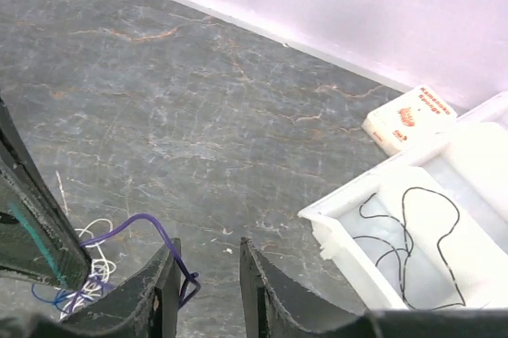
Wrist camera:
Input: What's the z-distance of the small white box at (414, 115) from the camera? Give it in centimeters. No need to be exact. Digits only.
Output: 49
